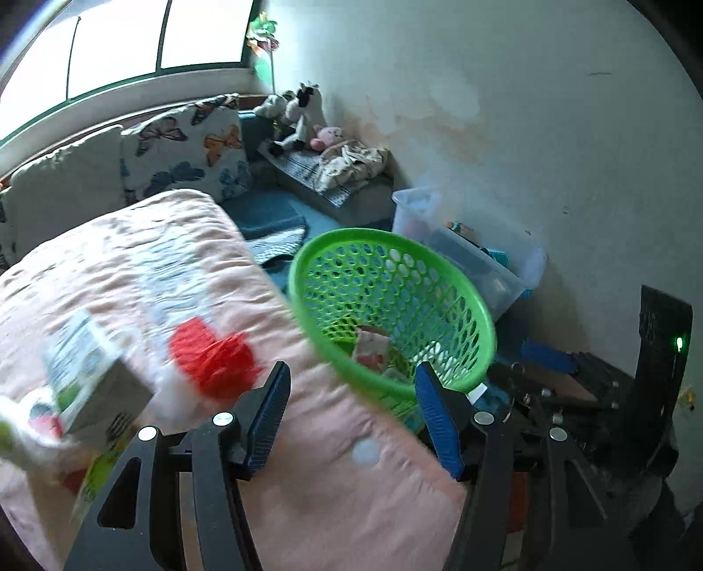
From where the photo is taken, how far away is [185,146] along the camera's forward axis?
2.625 ft

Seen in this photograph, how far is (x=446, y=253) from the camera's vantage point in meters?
0.64

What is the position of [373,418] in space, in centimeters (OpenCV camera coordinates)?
(1.9, 9.9, 20.9)

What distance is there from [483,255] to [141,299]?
0.63m

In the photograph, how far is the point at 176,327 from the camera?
0.760 feet

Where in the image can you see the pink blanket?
[184,263]

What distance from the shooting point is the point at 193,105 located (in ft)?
2.48

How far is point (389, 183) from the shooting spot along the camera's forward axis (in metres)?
1.01

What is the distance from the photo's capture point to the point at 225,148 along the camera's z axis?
94.2 cm

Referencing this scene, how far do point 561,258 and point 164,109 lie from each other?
75.42 inches

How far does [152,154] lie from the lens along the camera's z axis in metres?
0.72

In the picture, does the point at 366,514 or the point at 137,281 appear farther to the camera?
the point at 137,281

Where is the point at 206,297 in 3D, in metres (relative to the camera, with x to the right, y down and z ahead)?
(-0.156, -0.002, 0.265)

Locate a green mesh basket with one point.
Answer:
(395, 299)

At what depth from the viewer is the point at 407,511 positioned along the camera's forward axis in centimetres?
15.5

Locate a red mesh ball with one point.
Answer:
(215, 356)

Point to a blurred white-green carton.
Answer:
(88, 377)

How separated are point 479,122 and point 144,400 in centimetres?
100.3

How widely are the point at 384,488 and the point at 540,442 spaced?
0.488 ft

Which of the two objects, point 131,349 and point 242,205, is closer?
point 131,349

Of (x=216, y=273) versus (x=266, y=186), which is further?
(x=266, y=186)
